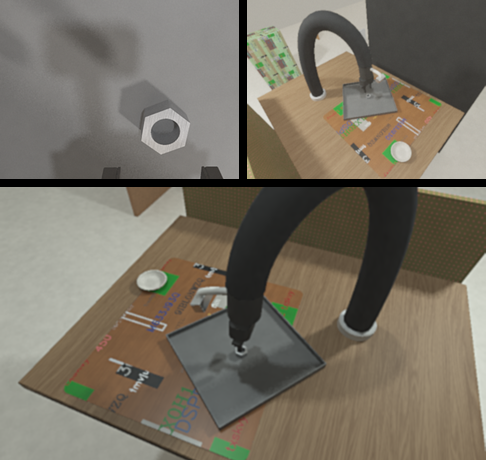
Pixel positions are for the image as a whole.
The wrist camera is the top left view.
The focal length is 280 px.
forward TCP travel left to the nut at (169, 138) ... 42 mm
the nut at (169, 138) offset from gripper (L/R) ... Right 9 mm
